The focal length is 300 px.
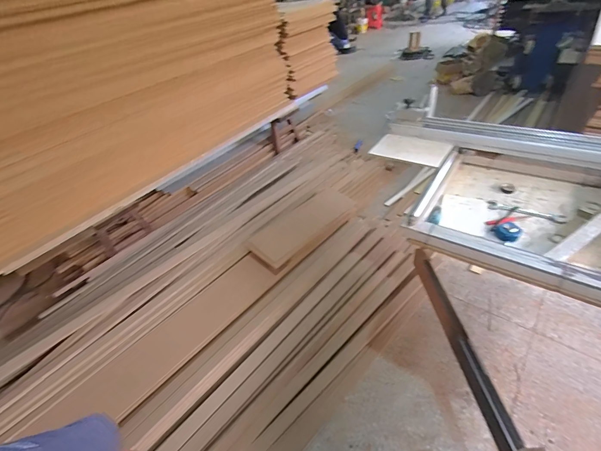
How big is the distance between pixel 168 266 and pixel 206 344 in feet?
1.662

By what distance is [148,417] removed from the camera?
1123mm

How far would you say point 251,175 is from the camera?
2444mm

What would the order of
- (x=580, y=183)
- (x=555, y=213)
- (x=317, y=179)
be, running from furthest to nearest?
1. (x=317, y=179)
2. (x=580, y=183)
3. (x=555, y=213)

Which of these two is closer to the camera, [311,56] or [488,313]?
[488,313]

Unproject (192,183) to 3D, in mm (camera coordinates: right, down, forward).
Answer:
(-814, -316, 2229)

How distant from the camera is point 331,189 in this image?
2.040m

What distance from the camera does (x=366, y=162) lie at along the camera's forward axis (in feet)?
7.907

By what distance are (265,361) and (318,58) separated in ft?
7.870

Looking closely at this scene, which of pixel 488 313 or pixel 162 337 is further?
pixel 488 313

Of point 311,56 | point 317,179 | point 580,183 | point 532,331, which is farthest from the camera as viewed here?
point 311,56

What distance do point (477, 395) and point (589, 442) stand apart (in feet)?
1.867

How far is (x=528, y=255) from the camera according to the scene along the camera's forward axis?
801 millimetres

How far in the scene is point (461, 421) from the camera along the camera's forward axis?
1.171m

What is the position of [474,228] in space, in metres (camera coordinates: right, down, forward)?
(0.554, 0.010, 0.946)

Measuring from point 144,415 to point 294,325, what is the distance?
672mm

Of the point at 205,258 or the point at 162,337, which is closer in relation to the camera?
the point at 162,337

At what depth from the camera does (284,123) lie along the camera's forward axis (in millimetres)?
2584

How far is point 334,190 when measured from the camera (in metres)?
2.030

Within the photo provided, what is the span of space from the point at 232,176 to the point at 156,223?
0.693 meters

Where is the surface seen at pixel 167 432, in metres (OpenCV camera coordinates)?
(-0.494, 0.767, 1.099)

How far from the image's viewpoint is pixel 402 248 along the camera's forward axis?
169.2 centimetres

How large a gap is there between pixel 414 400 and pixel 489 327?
531 millimetres
